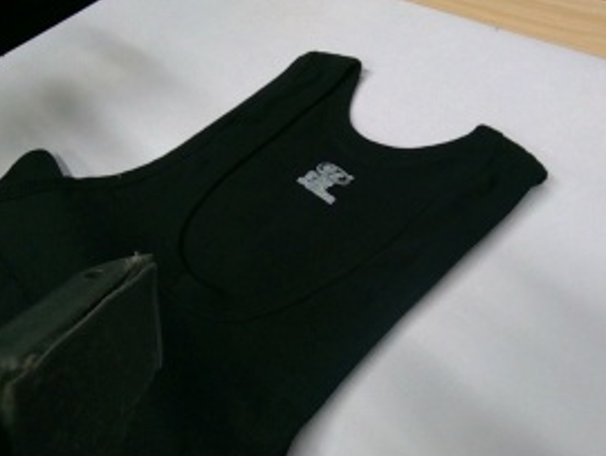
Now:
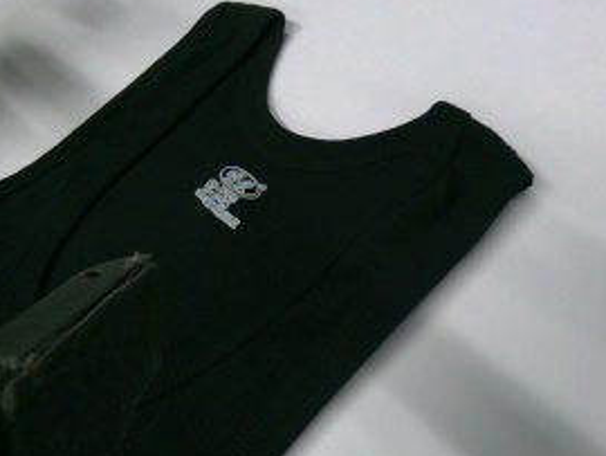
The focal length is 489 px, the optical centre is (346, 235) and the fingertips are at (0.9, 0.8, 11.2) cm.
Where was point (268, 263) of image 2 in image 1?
[358, 226]
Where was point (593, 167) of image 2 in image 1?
[588, 170]
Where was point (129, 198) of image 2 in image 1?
[246, 182]
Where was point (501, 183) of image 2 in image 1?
[525, 177]
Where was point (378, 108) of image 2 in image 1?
[435, 128]
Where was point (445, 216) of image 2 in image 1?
[487, 197]
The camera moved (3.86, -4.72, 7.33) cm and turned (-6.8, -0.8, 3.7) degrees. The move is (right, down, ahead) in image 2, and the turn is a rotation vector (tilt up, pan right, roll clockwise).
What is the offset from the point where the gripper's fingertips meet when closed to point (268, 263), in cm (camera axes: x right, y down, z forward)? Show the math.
Same point in image 1: (358, 226)
Lens distortion: small
Without the rotation = (358, 226) rotated by (6.8, 0.8, -3.7) degrees = (362, 167)
Disparity in y = 167 - 263 = -96 px
Pixels from centre = 167 - 235 = -68 px
Depth = (focal length * move down - pixels from centre * move ahead) / disparity = (489 * (-4.72) - (-68) * 7.33) / (-96) = (-2308.08 - (-498.44)) / (-96) = -1809.64 / (-96) = 18.9 cm
Right of the camera = (x - centre x) * depth / focal length = (268 - 346) * 18.9 / 489 = -3.0 cm
Down from the camera = (y - centre y) * depth / focal length = (263 - 235) * 18.9 / 489 = 1.1 cm
From the fingertips = (right, down, depth) - fingertips = (-3.0, 1.1, 18.9) - (0.9, 0.8, 11.2) = (-3.9, 0.3, 7.7) cm
Between the fingers? no
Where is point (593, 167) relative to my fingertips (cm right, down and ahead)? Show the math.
Same point in image 1: (588, 170)
Lens distortion: small
Without the rotation = (588, 170) rotated by (6.8, 0.8, -3.7) degrees = (596, 93)
Disparity in y = 93 - 167 = -74 px
Pixels from centre = 93 - 235 = -142 px
Depth = (focal length * move down - pixels from centre * move ahead) / disparity = (489 * (-4.72) - (-142) * 7.33) / (-74) = (-2308.08 - (-1040.86)) / (-74) = -1267.22 / (-74) = 17.1 cm
Right of the camera = (x - centre x) * depth / focal length = (593 - 346) * 17.1 / 489 = 8.6 cm
Down from the camera = (y - centre y) * depth / focal length = (167 - 235) * 17.1 / 489 = -2.4 cm
From the fingertips = (right, down, depth) - fingertips = (8.6, -2.4, 17.1) - (0.9, 0.8, 11.2) = (7.7, -3.2, 5.9) cm
Between the fingers? no
